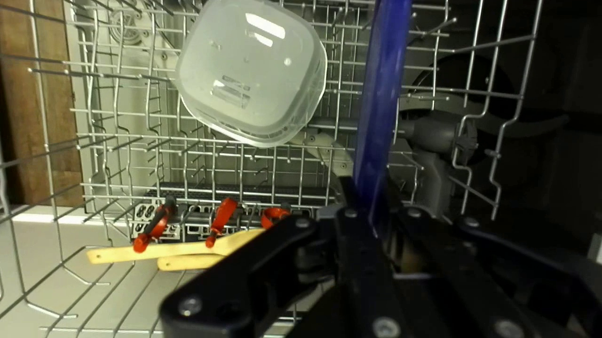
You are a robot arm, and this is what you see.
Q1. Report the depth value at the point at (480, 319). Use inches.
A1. 2.8 inches

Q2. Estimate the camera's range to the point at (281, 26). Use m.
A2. 0.348 metres

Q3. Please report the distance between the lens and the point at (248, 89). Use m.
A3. 0.363 metres

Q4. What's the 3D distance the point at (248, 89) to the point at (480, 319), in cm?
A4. 32.8 centimetres

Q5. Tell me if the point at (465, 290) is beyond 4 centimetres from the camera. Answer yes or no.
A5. yes

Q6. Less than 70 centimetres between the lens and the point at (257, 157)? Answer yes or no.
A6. yes

